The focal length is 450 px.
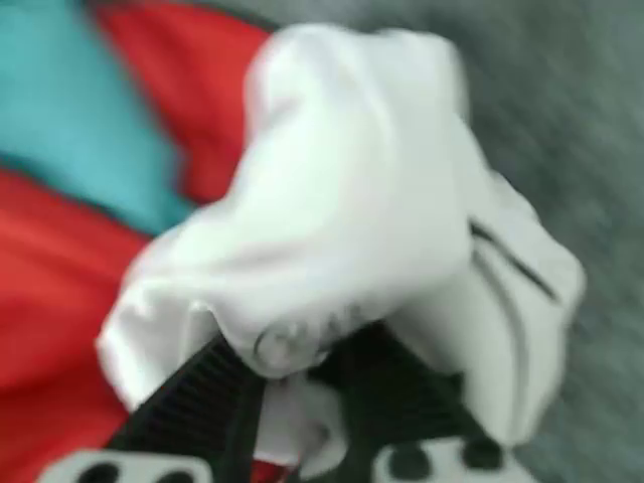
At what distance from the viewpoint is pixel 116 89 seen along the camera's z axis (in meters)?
0.11

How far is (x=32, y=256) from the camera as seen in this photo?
0.13 m

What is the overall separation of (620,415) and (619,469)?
2.4cm

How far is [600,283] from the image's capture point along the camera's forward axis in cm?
14.6

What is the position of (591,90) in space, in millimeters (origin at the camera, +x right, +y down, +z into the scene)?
(77, -44, 130)

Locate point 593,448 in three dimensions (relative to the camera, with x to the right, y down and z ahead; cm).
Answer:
(9.8, 7.4, 16.3)

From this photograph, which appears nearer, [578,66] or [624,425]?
[578,66]

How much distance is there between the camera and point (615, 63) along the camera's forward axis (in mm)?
128

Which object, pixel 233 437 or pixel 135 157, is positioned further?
pixel 135 157

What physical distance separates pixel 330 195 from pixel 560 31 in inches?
3.25

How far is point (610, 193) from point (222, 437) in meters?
0.13

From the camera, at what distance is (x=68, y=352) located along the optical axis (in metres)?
0.14

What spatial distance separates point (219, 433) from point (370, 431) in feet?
0.09

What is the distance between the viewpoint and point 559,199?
0.14 metres

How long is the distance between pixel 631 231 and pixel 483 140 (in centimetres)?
5.7

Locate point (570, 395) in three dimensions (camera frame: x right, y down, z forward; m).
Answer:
(0.086, 0.053, 0.157)

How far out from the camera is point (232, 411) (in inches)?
3.68

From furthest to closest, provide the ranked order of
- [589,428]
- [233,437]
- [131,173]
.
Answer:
[589,428], [131,173], [233,437]

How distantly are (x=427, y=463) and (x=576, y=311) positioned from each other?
0.327 ft

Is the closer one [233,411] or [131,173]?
[233,411]

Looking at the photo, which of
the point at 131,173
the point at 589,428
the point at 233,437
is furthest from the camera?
the point at 589,428

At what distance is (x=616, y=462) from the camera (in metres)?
0.17

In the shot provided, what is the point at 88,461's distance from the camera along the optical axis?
0.07 meters
